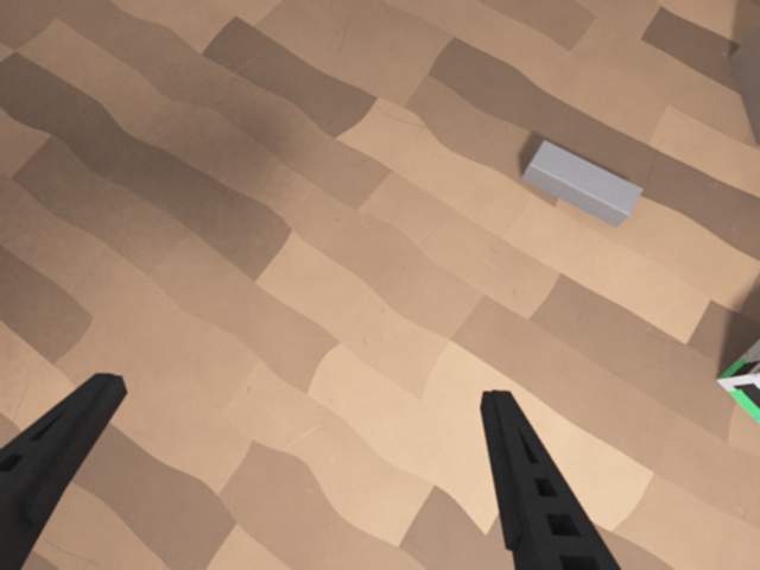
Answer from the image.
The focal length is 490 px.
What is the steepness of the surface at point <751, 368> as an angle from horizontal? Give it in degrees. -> 90°
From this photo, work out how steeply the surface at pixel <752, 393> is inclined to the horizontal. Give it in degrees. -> 90°
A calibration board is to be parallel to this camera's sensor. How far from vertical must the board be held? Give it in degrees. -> 73°
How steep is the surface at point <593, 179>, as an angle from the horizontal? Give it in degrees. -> 0°
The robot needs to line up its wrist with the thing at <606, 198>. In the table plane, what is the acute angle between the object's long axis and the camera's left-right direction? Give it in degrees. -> 31°
